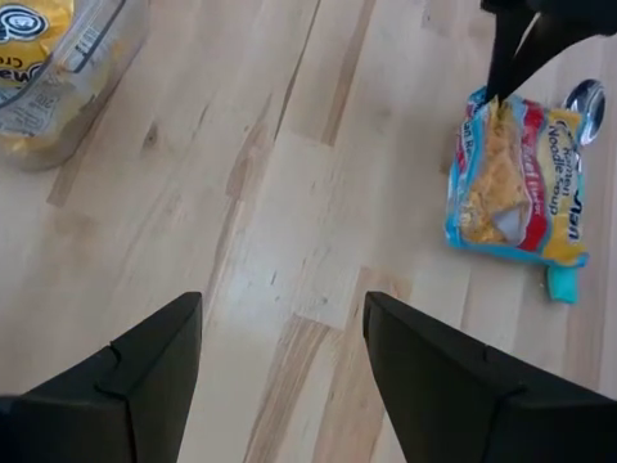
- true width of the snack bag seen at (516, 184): 100 mm.
